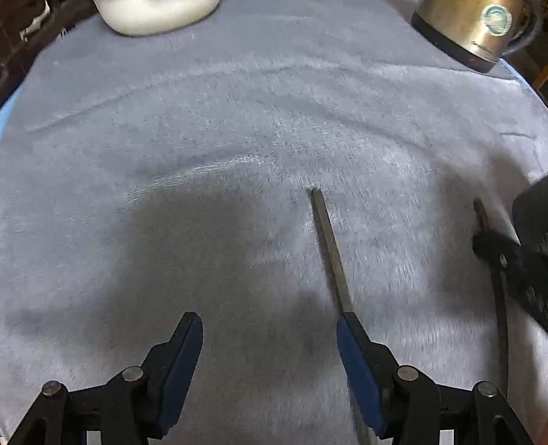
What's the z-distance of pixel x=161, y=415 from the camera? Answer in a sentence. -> The range from the camera to pixel x=161, y=415 is 59 mm.
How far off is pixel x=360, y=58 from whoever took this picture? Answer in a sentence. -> From where the picture was taken, pixel x=360, y=58 is about 264 mm away.
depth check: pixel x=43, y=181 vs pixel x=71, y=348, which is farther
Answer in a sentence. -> Seen from the camera, of pixel x=43, y=181 and pixel x=71, y=348 the further one is pixel x=43, y=181.
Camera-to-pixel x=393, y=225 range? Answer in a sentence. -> The distance from the camera to pixel x=393, y=225 is 181 mm.
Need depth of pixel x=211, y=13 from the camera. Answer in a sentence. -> From the lens, pixel x=211, y=13 is about 288 mm away.
